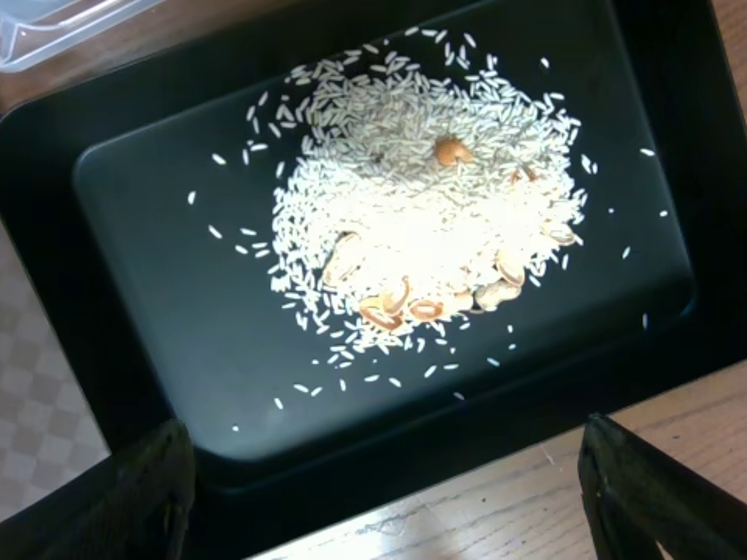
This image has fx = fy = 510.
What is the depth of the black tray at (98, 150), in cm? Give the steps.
Real size ~ 27.0 cm
Edge pixels: (67, 355), (737, 104)
Size in the image = sqrt((737 - 67)**2 + (355 - 104)**2) = 715 px
Depth = focal length * real size / size in the image = 510 * 27.0 / 715 = 19.3 cm
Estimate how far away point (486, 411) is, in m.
0.230
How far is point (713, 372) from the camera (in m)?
0.210
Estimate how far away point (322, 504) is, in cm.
20.9
